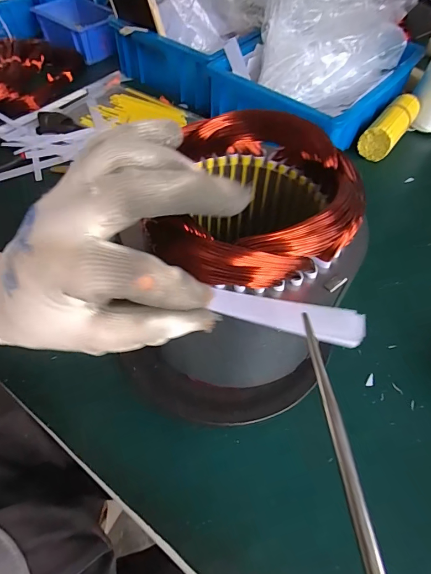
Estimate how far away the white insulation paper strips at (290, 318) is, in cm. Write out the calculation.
Opposite edges: (209, 301), (366, 332)
Actual size: about 8.2 cm
Size in pixels = sqrt((366 - 209)^2 + (332 - 301)^2) = 160 px
Focal length: about 370 px
Distance from the camera = focal length * actual size / size in pixels = 370 * 8.2 / 160 = 19.0 cm
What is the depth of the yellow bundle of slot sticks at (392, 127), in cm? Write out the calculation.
Opposite edges: (417, 98), (362, 157)
Actual size: about 11.5 cm
Size in pixels = sqrt((417 - 362)^2 + (157 - 98)^2) = 81 px
Distance from the camera = focal length * actual size / size in pixels = 370 * 11.5 / 81 = 52.5 cm
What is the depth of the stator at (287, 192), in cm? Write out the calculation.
Opposite edges: (242, 110), (242, 425)
Actual size: about 23.0 cm
Size in pixels = 425 - 110 = 315 px
Distance from the camera = focal length * actual size / size in pixels = 370 * 23.0 / 315 = 27.0 cm
